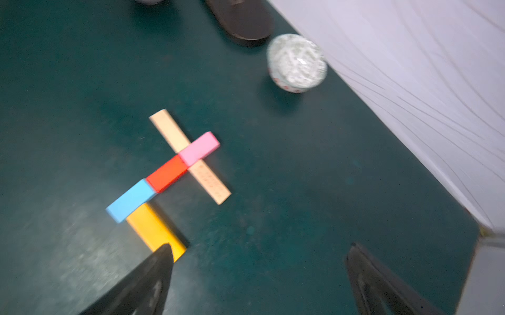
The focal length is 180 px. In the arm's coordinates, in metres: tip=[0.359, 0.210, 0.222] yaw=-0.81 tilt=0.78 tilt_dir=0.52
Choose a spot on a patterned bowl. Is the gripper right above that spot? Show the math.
Patterned bowl: at (296, 62)
Where the gripper would land: (225, 226)
Error right in the image: about 0.128 m
Error up in the image: about 0.304 m
Image right, in the arm's axes = (cos(yaw), sin(yaw)) = (cos(-0.81), sin(-0.81)) = (0.689, -0.724)
Image up, in the arm's axes = (-sin(yaw), cos(yaw)) = (0.724, 0.689)
Move = error right * image right + error up * image up = 0.128 * (0.689, -0.724) + 0.304 * (0.724, 0.689) = (0.308, 0.117) m
New position = tip + move = (0.359, 0.210) + (0.308, 0.117) = (0.667, 0.327) m
Length of the move = sqrt(0.308^2 + 0.117^2) = 0.329 m
Lined up (within 0.02 m)? 0.329 >= 0.02, so no
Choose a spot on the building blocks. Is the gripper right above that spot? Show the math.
Building blocks: at (166, 174)
Where the gripper would land: (225, 226)
Error right in the image: about -0.100 m
Error up in the image: about 0.075 m
Image right, in the arm's axes = (cos(yaw), sin(yaw)) = (cos(-0.81), sin(-0.81)) = (0.689, -0.724)
Image up, in the arm's axes = (-sin(yaw), cos(yaw)) = (0.724, 0.689)
Move = error right * image right + error up * image up = -0.100 * (0.689, -0.724) + 0.075 * (0.724, 0.689) = (-0.015, 0.124) m
New position = tip + move = (0.359, 0.210) + (-0.015, 0.124) = (0.344, 0.334) m
Length of the move = sqrt((-0.015)^2 + 0.124^2) = 0.125 m
Lined up (within 0.02 m)? 0.125 >= 0.02, so no
